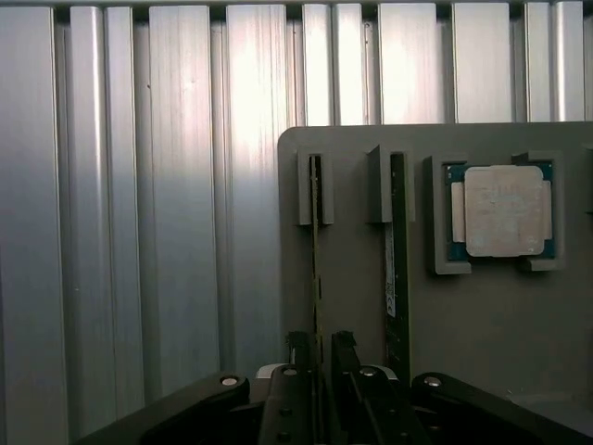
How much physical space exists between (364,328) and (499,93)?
0.14 m

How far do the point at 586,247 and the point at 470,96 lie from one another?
3.84 inches

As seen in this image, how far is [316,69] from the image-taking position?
0.19m

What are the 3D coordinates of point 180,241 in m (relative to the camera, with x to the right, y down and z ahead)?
(-0.059, 0.007, 0.187)

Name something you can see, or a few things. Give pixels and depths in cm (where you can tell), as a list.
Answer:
- square silver processor (503, 211): 17.1 cm
- ram (317, 240)
- grey holder (491, 316): 18.4 cm

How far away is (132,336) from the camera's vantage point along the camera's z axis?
7.34 inches

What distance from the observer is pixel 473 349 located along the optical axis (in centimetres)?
18.4

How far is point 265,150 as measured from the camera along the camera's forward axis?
188mm

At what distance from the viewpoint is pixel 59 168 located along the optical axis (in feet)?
0.61

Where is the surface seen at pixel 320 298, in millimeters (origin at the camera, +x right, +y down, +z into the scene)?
(12, 34, 173)

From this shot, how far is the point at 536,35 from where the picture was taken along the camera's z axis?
19.3 centimetres

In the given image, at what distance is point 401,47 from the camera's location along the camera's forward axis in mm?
191

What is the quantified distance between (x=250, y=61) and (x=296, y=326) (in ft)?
0.45

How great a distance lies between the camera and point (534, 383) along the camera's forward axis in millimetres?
185

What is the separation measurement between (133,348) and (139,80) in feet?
0.46
